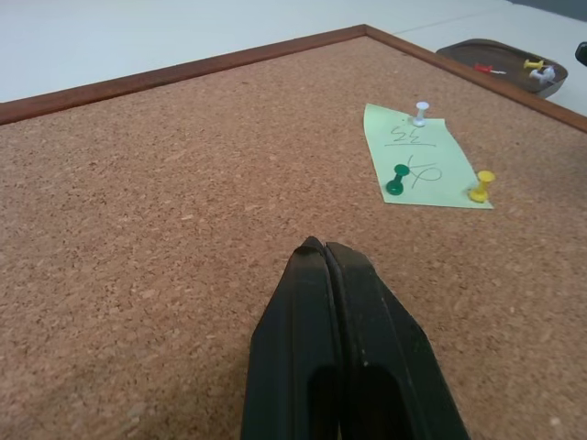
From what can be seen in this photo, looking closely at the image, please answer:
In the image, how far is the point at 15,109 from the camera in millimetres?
185

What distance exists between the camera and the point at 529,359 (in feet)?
0.373

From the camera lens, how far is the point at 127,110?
19.5 centimetres

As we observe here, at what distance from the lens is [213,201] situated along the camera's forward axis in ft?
0.496

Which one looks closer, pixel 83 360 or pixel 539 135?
pixel 83 360

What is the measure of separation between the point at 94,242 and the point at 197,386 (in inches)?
2.67

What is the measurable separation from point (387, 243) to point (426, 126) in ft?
0.330

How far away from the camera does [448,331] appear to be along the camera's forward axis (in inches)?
4.66

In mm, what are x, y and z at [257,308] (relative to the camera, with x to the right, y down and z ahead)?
(-12, 29, 118)

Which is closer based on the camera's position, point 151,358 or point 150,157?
point 151,358

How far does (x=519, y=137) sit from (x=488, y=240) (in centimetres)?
9.9

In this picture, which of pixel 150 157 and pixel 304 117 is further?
pixel 304 117

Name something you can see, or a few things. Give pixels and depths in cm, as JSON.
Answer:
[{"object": "tray", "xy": [476, 50], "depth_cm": 30.4}, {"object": "green note", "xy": [425, 167], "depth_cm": 18.1}]

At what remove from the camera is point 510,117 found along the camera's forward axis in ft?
0.746

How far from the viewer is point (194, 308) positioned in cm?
11.6

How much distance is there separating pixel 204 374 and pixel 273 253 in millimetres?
49

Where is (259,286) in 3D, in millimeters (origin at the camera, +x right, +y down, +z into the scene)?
(-12, 22, 124)

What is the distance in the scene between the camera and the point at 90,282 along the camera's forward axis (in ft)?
0.391
